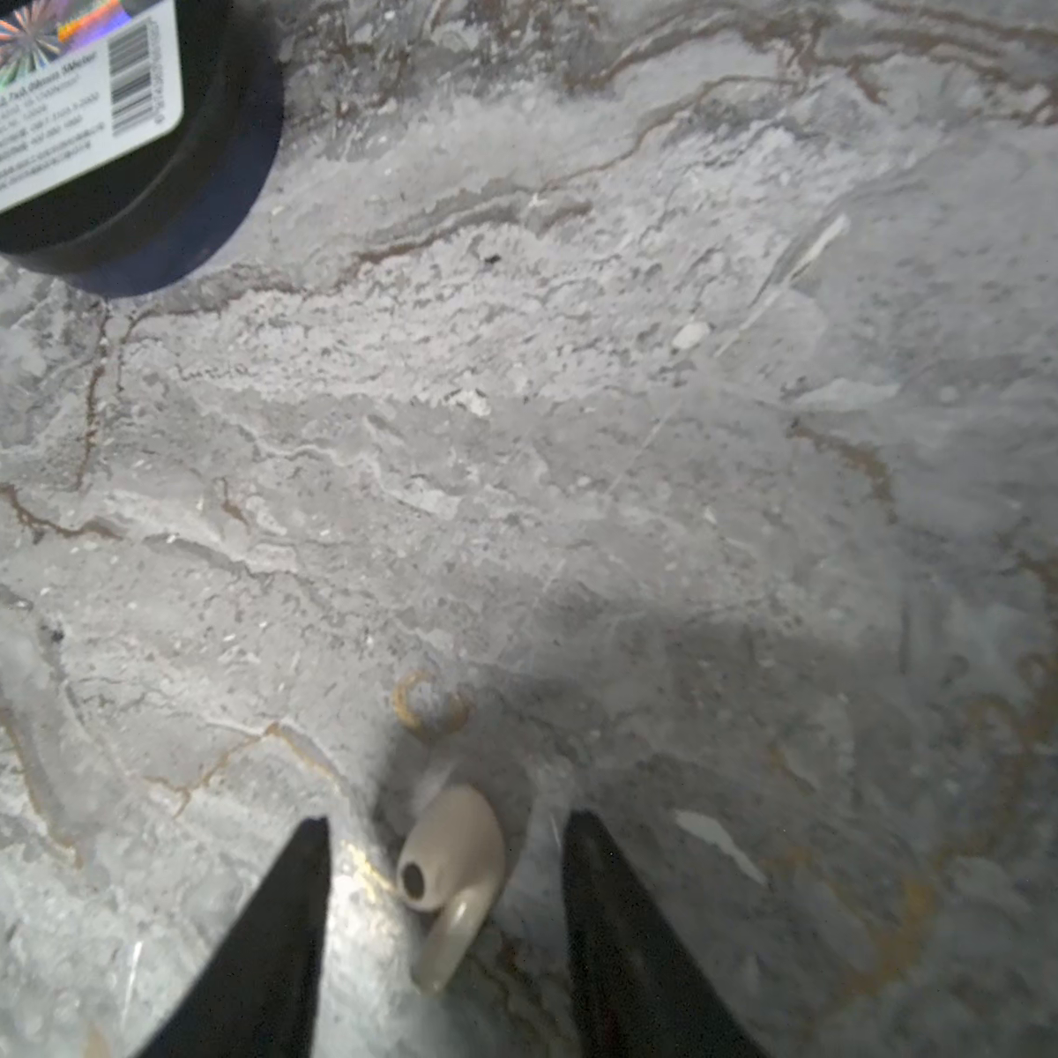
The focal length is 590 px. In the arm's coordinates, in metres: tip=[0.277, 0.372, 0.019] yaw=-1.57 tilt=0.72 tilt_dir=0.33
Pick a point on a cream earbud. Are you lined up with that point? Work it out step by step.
Cream earbud: at (451, 868)
Spot straight below the gripper: (456, 853)
Offset right in the picture ≈ 0.000 m
Offset up in the picture ≈ -0.003 m
Picture right, in the arm's axes = (cos(yaw), sin(yaw)) = (cos(-1.57), sin(-1.57)) = (0.001, -1.000)
Picture up, in the arm's axes = (-sin(yaw), cos(yaw)) = (1.000, 0.001)
Move = offset right · picture right + offset up · picture up = 0.000 · (0.001, -1.000) + (-0.003) · (1.000, 0.001) = (-0.003, 0.000) m
New position = tip + move = (0.277, 0.372) + (-0.003, 0.000) = (0.274, 0.372) m
Distance to move = √((-0.003)² + 0.000²) = 0.003 m
Lined up (within 0.02 m)? 0.003 < 0.02, so yes
